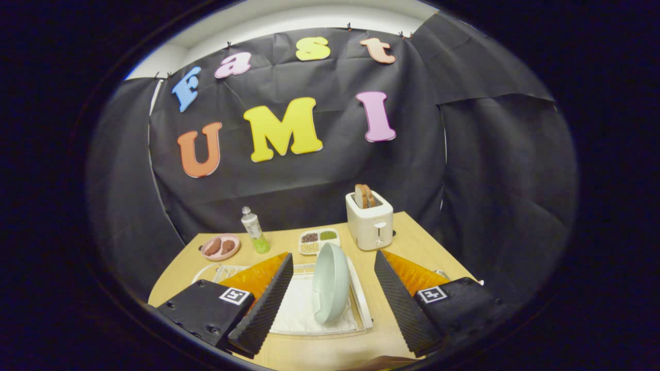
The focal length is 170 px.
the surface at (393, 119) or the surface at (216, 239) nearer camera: The surface at (216, 239)
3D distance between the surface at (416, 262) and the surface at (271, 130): 86 cm
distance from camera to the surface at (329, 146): 77 cm
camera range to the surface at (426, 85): 70 cm
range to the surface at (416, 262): 43 cm
